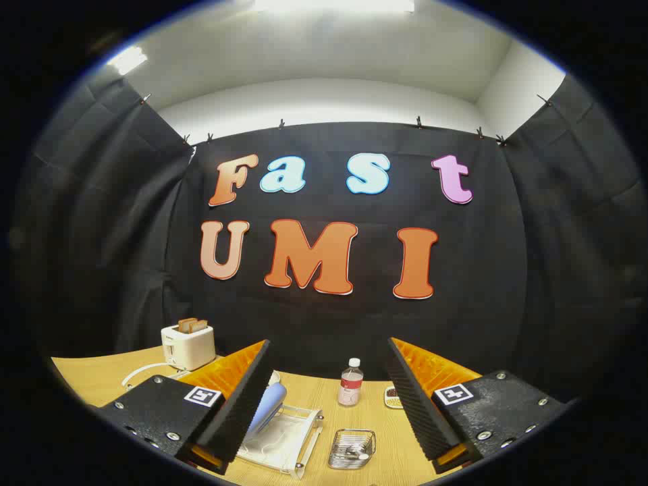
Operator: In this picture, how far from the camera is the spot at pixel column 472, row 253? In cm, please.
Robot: 69.5 cm.
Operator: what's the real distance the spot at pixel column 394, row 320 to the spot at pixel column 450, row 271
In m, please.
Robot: 0.289 m.
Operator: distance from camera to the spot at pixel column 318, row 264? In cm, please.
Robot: 80.2 cm.
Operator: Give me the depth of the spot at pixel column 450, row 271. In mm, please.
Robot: 699 mm.
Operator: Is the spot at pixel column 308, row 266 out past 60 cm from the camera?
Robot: Yes.
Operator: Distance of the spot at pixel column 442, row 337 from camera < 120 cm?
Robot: Yes.
